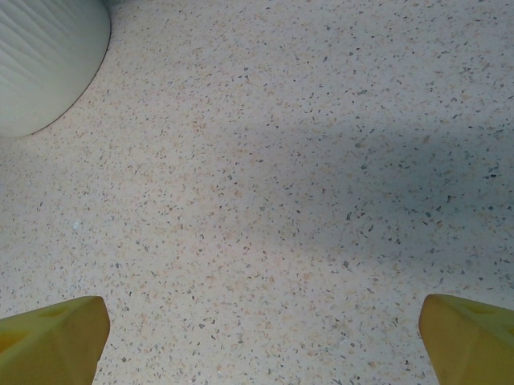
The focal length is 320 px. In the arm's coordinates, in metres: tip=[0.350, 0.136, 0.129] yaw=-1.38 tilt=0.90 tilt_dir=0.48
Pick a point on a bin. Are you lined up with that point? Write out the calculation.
Bin: pixel (41, 64)
Going straight down, the gripper lands at: (327, 317)
Offset right in the picture ~ -0.259 m
Offset up in the picture ~ 0.243 m
Picture right, in the arm's axes = (cos(yaw), sin(yaw)) = (cos(-1.38), sin(-1.38)) = (0.190, -0.982)
Picture up, in the arm's axes = (-sin(yaw), cos(yaw)) = (0.982, 0.190)
Move = offset right * picture right + offset up * picture up = -0.259 * (0.190, -0.982) + 0.243 * (0.982, 0.190) = (0.189, 0.301) m
Goal = tip + move = (0.350, 0.136) + (0.189, 0.301) = (0.539, 0.437) m
Length of the move = sqrt(0.189**2 + 0.301**2) = 0.355 m
Lined up (within 0.02 m)? 0.355 >= 0.02, so no
